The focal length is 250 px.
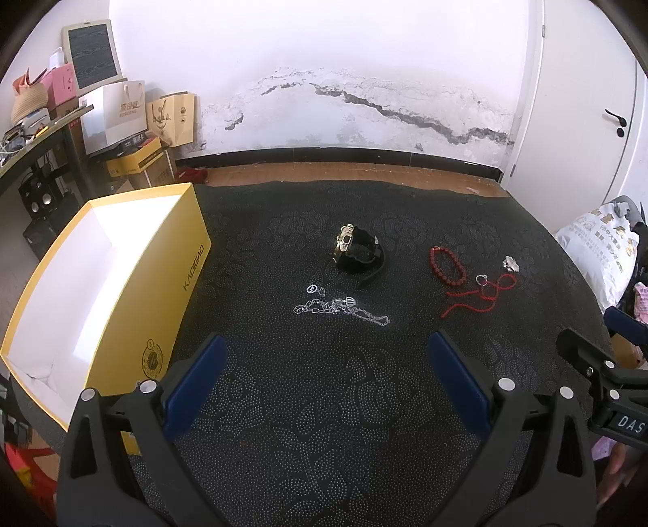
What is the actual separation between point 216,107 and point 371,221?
1462 mm

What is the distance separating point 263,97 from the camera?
124.0cm

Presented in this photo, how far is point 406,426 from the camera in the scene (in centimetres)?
18.7

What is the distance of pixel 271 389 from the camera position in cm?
21.4

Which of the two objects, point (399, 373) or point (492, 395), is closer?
point (492, 395)

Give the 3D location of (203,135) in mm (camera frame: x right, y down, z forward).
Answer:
(-822, -859, 1368)

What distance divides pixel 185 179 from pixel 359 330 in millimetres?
1482

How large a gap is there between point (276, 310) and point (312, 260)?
91 mm

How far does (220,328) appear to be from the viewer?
25.7cm

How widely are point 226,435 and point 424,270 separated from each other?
0.31 m

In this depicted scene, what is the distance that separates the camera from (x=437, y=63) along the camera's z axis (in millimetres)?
1050

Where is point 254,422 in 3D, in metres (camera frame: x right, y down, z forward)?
(-0.065, 0.148, 0.190)

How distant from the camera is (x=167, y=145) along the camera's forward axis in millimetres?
1157

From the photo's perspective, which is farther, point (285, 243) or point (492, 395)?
point (285, 243)

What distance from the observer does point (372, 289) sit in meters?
0.30

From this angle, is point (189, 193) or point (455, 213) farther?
point (455, 213)

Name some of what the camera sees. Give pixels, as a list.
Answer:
- chain (339, 307)

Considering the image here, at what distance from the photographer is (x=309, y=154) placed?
153.2cm
